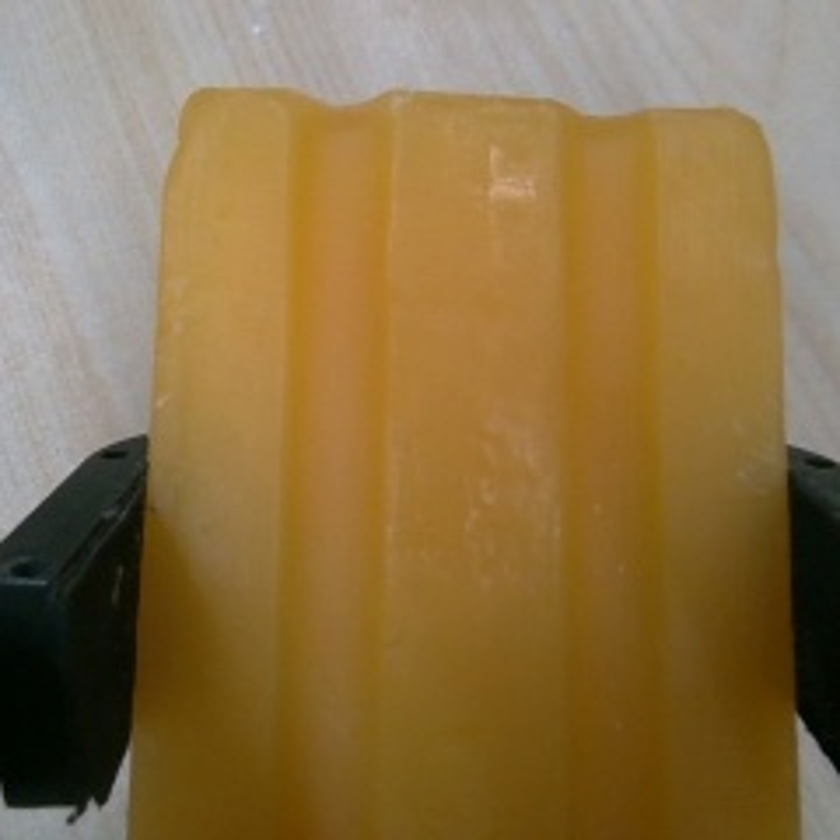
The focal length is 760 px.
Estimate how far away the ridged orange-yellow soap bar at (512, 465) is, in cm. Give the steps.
Actual span ≈ 6.7 cm
Endpoints: (152, 465), (782, 465)
Span in the image = 782 - 152 = 630 px
Distance = focal length × actual span / span in the image = 760 × 6.7 / 630 = 8.1 cm
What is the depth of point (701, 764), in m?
0.08
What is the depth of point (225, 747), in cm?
7.7
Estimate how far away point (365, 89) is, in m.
0.14
